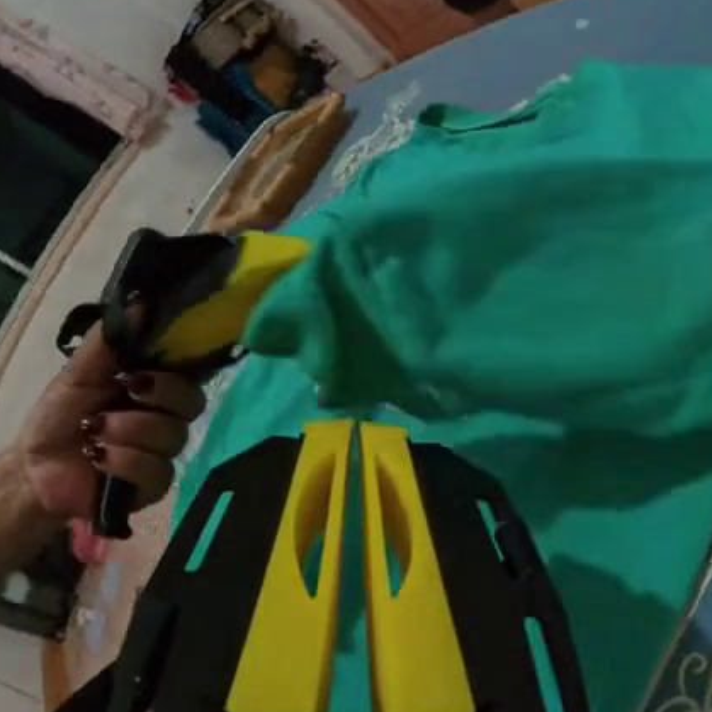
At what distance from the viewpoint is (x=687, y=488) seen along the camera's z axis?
0.615 ft

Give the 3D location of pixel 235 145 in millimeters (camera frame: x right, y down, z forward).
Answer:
(-757, -1381, 2916)

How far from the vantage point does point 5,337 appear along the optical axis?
244.6 centimetres

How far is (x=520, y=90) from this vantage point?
20.05 inches

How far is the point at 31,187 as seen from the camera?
257.1 centimetres

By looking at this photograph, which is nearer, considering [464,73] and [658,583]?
[658,583]

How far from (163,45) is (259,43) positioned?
0.823m

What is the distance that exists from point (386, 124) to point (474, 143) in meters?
0.311

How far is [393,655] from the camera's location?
0.198 feet

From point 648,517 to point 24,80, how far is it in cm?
372.5

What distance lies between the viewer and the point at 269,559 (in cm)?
7.6

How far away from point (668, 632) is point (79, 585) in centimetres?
286.3

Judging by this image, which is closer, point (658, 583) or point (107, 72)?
point (658, 583)

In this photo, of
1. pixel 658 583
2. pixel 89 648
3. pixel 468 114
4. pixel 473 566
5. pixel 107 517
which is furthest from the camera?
pixel 89 648

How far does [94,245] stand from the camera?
8.669 ft

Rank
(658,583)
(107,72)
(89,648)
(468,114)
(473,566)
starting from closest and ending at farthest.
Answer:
(473,566)
(658,583)
(468,114)
(89,648)
(107,72)

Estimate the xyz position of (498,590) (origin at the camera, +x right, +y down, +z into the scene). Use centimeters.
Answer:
(2.5, 3.9, 7.2)

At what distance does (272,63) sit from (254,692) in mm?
3042

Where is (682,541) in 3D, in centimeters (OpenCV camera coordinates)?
(15.0, 7.7, 17.6)

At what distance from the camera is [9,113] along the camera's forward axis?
2422 millimetres

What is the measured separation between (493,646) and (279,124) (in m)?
1.203

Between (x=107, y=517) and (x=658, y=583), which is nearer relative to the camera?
(x=658, y=583)

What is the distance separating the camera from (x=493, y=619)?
0.218ft
